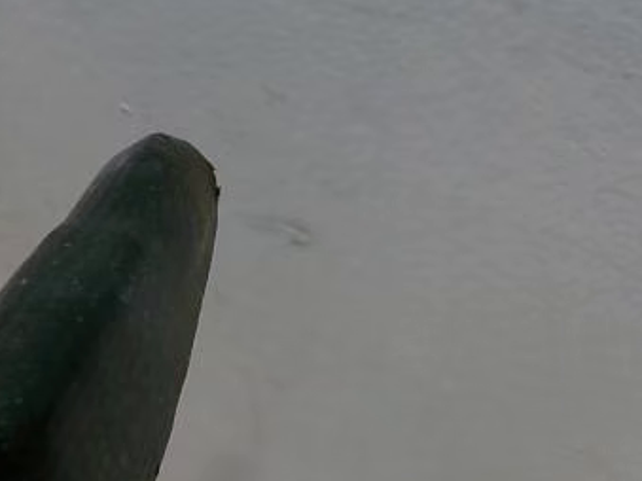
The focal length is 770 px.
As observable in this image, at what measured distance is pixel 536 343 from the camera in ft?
0.894

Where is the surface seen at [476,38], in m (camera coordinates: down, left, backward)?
(-0.058, -0.044, -0.212)

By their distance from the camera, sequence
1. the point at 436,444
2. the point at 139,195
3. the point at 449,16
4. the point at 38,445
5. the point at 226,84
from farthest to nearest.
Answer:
1. the point at 436,444
2. the point at 226,84
3. the point at 449,16
4. the point at 139,195
5. the point at 38,445

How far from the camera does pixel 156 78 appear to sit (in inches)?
11.43

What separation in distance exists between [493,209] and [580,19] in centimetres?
7.3

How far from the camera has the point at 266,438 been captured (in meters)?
0.414

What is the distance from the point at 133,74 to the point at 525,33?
158 millimetres

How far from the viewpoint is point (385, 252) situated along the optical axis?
0.285m

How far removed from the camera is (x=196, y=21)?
0.863 ft

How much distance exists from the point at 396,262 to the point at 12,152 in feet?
0.659

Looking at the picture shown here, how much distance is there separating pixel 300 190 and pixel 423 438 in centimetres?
12.9

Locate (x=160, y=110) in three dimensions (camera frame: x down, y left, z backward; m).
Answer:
(-0.051, 0.062, -0.300)

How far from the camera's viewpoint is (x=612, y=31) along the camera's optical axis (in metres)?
0.190

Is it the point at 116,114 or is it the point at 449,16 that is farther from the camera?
the point at 116,114

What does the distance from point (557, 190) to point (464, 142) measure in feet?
0.106

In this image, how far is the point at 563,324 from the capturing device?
261 mm

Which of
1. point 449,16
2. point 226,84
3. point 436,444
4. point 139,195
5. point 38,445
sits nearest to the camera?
point 38,445

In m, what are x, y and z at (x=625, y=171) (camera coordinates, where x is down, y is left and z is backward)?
(-0.020, -0.088, -0.213)

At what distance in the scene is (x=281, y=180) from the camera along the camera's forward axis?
0.951 ft

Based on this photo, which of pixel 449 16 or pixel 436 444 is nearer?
pixel 449 16

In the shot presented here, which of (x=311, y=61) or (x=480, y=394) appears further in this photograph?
(x=480, y=394)

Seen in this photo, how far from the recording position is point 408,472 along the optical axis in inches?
14.36

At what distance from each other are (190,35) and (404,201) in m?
0.094
